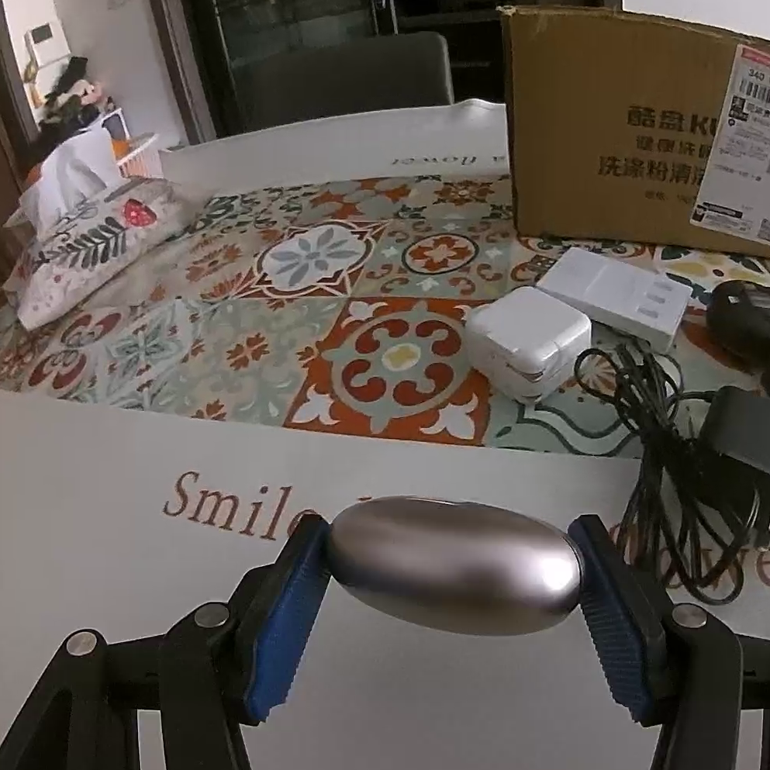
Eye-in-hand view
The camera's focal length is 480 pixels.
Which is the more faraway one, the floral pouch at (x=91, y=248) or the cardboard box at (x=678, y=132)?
The floral pouch

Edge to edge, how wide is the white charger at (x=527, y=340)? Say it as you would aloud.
Five centimetres

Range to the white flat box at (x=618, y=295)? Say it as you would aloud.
Twenty-three centimetres

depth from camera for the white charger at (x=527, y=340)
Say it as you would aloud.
Nineteen centimetres

